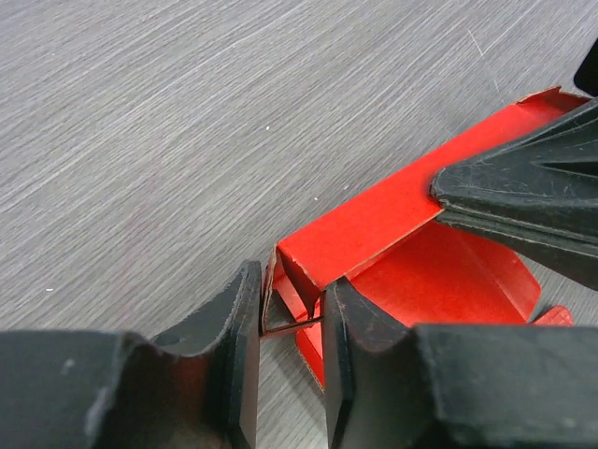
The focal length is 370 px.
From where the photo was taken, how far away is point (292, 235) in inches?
5.15

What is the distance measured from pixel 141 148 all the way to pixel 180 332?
6.85 inches

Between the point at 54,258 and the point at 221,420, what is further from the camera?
the point at 54,258

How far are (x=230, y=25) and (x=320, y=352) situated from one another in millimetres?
231

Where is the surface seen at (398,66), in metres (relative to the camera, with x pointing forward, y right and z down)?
(0.273, 0.074, -0.119)

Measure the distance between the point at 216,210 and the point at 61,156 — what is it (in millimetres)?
96

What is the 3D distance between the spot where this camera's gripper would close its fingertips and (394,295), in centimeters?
8.3

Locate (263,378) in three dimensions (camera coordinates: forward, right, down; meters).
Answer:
(0.187, -0.018, 0.078)

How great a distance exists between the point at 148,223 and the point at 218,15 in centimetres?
16.5

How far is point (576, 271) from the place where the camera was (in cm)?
12.8

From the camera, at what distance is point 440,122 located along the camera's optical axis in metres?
0.261

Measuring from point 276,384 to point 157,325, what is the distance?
2.69 inches

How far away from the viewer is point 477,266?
21.9 cm

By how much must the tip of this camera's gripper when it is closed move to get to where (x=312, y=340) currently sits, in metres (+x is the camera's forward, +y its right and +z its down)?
(0.037, 0.010, 0.039)

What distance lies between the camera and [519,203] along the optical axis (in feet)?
0.386

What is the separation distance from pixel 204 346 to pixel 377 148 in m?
0.205

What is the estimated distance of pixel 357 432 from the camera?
0.072 meters

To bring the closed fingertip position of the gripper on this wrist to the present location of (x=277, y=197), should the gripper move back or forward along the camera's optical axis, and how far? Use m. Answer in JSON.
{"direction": "forward", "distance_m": 0.073}

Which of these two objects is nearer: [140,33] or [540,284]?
[540,284]

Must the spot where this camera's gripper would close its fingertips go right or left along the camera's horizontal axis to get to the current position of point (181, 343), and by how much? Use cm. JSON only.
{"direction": "left", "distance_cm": 1.9}

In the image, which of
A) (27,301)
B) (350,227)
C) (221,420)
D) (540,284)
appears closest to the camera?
(221,420)

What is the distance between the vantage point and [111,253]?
198 mm

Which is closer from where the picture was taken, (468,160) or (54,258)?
(468,160)

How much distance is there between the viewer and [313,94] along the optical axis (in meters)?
0.253

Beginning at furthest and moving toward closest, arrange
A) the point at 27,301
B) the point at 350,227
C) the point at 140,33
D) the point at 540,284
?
the point at 140,33
the point at 540,284
the point at 27,301
the point at 350,227

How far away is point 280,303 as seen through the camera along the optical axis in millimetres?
200

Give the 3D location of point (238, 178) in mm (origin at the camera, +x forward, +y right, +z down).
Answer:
(223, -37, -29)
